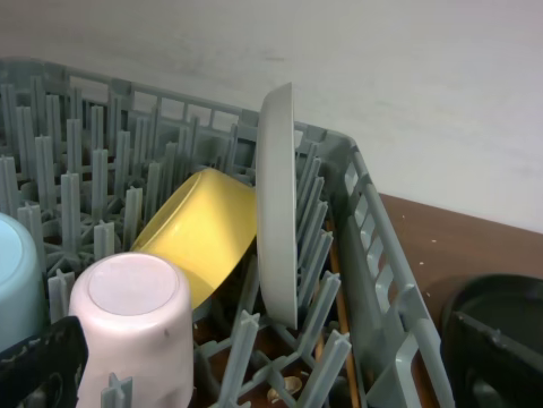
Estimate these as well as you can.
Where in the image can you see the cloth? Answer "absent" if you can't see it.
absent
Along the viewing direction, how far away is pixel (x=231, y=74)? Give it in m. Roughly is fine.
roughly 0.57 m
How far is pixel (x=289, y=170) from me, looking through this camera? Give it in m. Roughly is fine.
roughly 0.21 m
